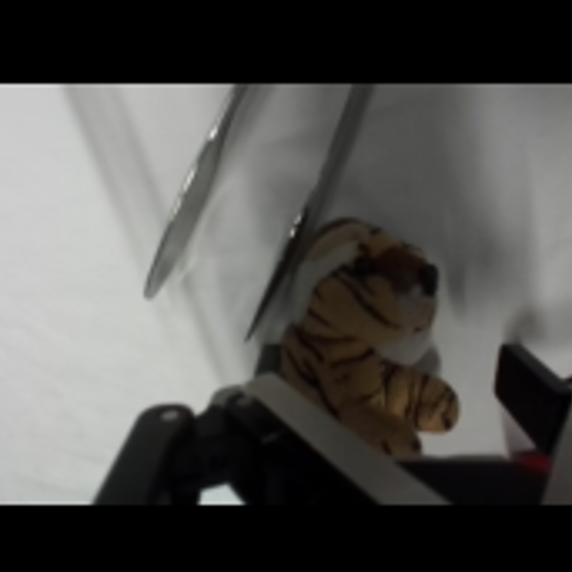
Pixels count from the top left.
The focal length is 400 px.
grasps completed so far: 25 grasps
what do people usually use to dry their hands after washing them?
a towel

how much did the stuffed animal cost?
i can't tell its price from the photo.

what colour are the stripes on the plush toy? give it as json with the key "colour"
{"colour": "black"}

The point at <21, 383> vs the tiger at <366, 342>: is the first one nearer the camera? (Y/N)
N.

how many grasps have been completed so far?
25 grasps have been completed so far.

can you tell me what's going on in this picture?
a striped plush tiger sits on a white surface next to two shiny metal utensils, with parts of a dark gripper in the foreground.

